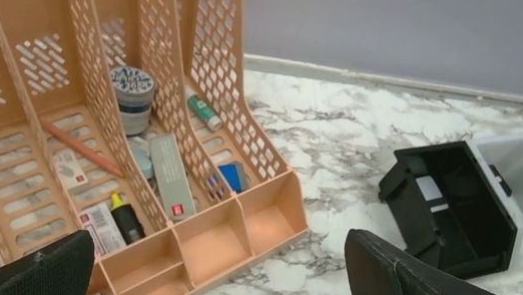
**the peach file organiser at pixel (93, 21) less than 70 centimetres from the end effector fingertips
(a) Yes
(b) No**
a

